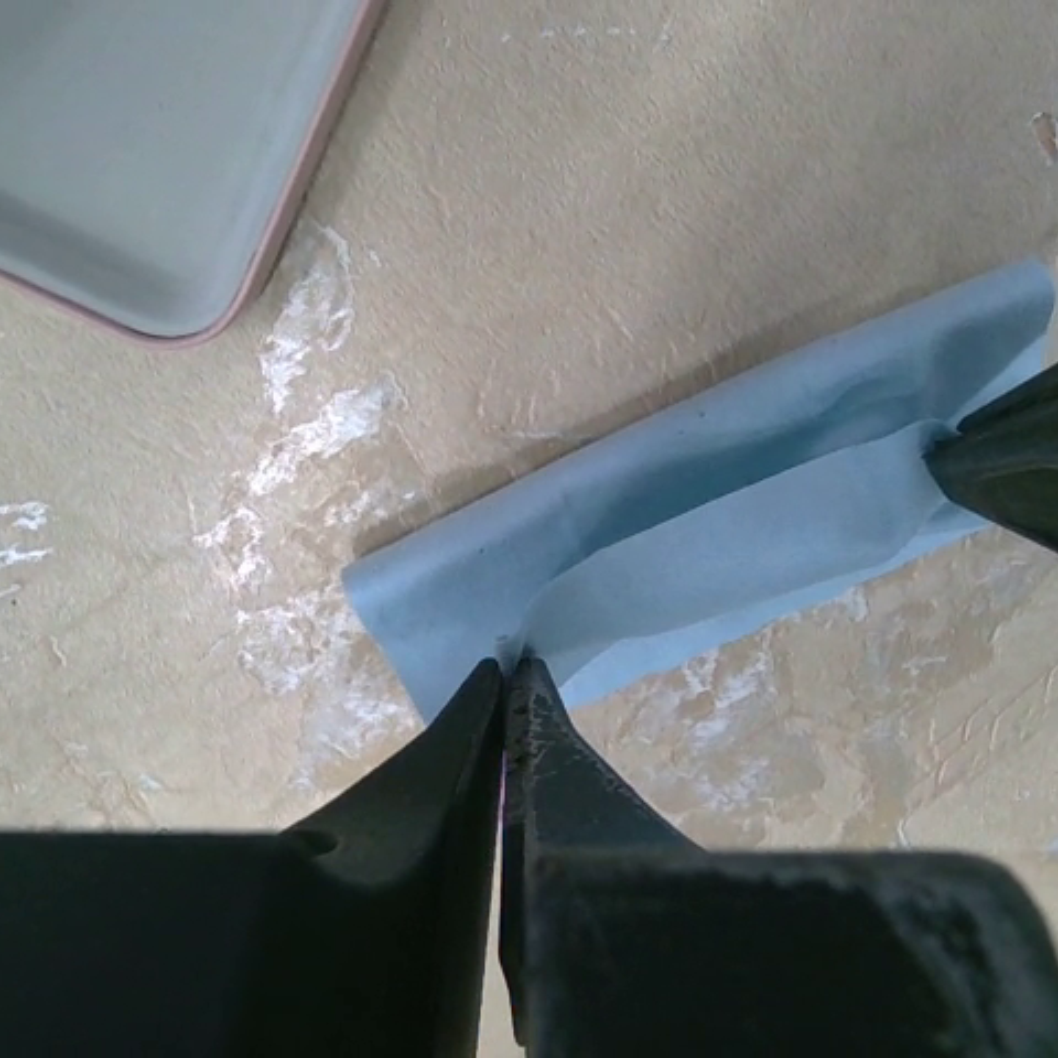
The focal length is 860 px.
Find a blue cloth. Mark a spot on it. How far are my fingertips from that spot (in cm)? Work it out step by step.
Where the fingertips would meet: pixel (510, 681), depth ≈ 14.8 cm
Blue cloth: pixel (730, 512), depth ≈ 15.6 cm
Ahead = object depth − fingertip depth = 15.6 − 14.8 = 0.8 cm
Right of the fingertips ≈ 4.0 cm
Down from the fingertips ≈ -2.9 cm
Total distance = √(ahead² + right² + down²) = √(0.8² + 4.0² + (-2.9)²) = 5.0 cm
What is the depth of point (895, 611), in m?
0.186
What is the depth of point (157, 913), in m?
0.031
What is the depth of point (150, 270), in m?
0.142
